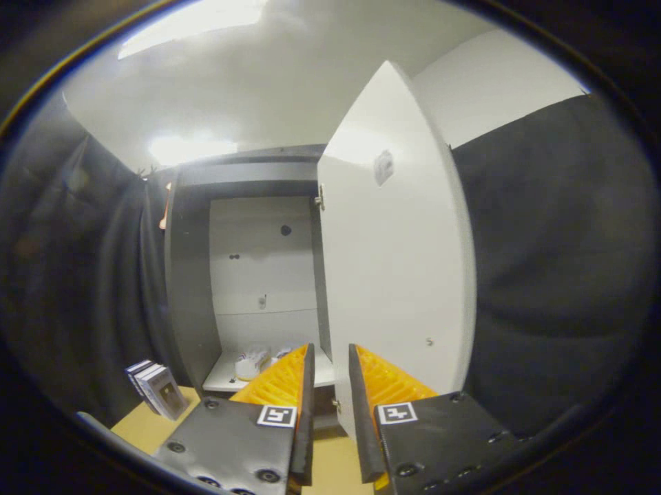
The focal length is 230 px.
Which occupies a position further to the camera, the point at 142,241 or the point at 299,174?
the point at 142,241

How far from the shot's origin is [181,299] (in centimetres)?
40.3

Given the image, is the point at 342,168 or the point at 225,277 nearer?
the point at 342,168

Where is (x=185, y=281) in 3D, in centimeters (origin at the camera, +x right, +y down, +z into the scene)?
(-33.8, 8.7, 44.3)

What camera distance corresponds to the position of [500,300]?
2.234ft

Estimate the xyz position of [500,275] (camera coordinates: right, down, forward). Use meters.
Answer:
(0.670, 0.117, 0.696)

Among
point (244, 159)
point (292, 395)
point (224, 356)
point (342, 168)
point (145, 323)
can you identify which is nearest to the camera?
point (292, 395)

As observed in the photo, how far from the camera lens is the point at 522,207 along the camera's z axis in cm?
61.3

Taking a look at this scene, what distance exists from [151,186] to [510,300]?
1.715 meters

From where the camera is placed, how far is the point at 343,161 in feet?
1.112

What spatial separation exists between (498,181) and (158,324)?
1.659 metres

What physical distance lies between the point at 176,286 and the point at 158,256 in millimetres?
616

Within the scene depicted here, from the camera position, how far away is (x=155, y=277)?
785 mm

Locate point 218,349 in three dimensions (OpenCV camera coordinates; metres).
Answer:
(-0.363, 0.374, 0.593)

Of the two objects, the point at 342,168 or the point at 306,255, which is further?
the point at 306,255

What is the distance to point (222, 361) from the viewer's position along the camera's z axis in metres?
0.535

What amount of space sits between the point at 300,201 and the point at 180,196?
0.435 meters

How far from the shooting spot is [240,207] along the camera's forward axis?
0.723m

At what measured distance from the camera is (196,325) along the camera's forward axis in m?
0.462

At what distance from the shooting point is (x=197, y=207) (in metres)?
0.556

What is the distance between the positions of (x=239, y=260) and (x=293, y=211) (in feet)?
0.870

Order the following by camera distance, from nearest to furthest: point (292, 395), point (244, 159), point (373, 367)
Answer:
point (292, 395) → point (373, 367) → point (244, 159)

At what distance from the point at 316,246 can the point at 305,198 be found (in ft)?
0.716
